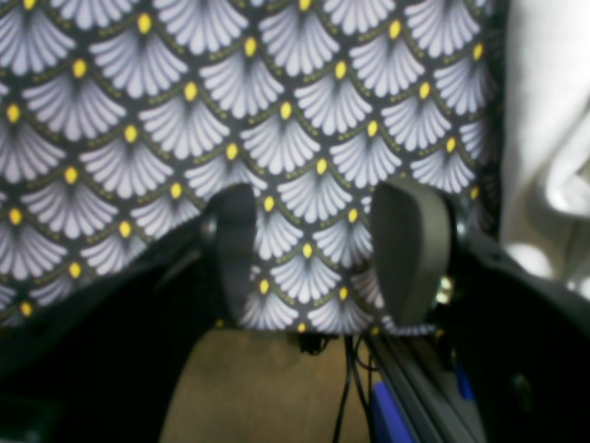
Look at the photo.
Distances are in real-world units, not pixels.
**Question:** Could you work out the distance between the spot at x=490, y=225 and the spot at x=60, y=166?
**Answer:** Looks like 7.6 in.

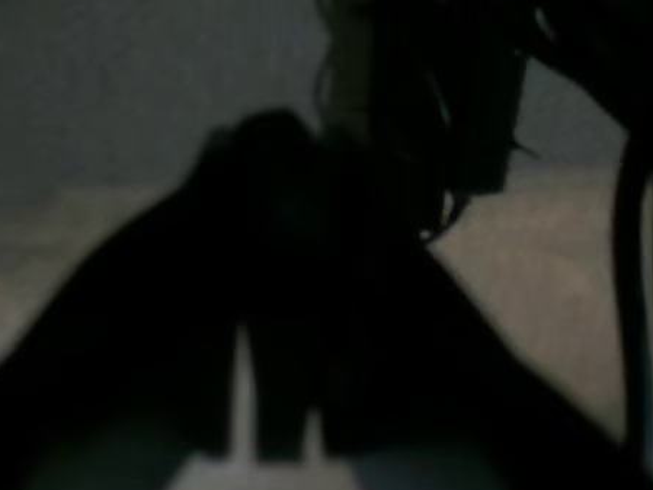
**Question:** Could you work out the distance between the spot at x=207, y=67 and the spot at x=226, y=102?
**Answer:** Looks like 1.5 in.

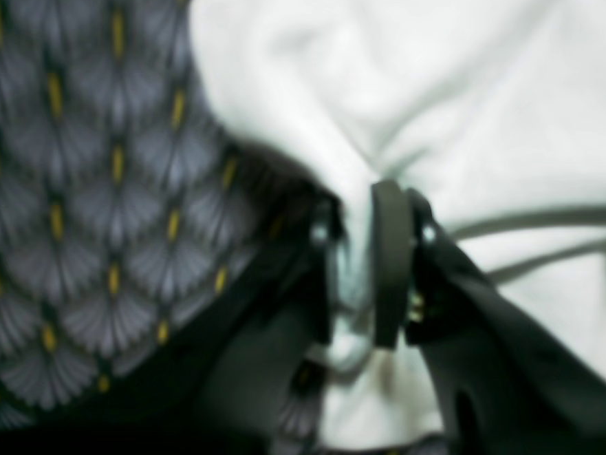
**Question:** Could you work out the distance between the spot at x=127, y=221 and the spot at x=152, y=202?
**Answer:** Looks like 0.5 in.

